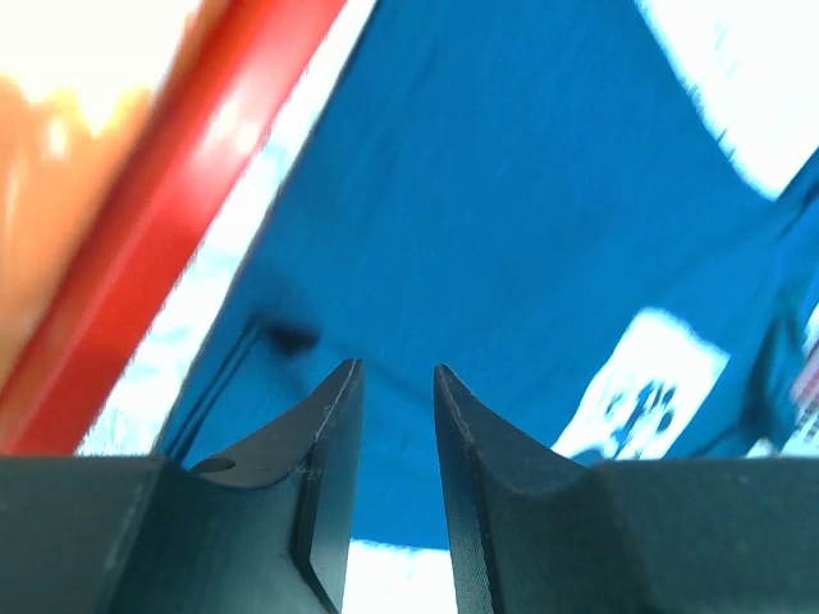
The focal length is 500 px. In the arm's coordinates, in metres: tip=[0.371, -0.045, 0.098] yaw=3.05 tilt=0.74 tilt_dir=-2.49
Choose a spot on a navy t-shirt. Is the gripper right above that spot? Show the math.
Navy t-shirt: pixel (513, 207)
Going straight down, the gripper lands at: (292, 293)
Error right in the picture ≈ 0.119 m
Error up in the picture ≈ 0.024 m
Picture right, in the arm's axes = (cos(yaw), sin(yaw)) = (cos(3.05), sin(3.05)) = (-0.996, 0.091)
Picture up, in the arm's axes = (-sin(yaw), cos(yaw)) = (-0.091, -0.996)
Move = error right × picture right + error up × picture up = 0.119 × (-0.996, 0.091) + 0.024 × (-0.091, -0.996) = (-0.121, -0.013) m
Goal = tip + move = (0.371, -0.045) + (-0.121, -0.013) = (0.250, -0.058) m
Length of the move = √((-0.121)² + (-0.013)²) = 0.122 m
Lined up (within 0.02 m)? 0.122 ≥ 0.02, so no
